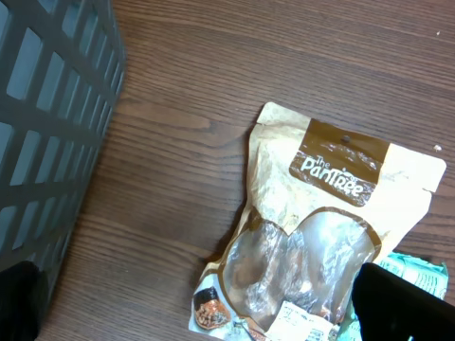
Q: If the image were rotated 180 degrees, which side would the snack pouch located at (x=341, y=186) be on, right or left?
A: Left
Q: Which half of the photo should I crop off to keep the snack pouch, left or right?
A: Left
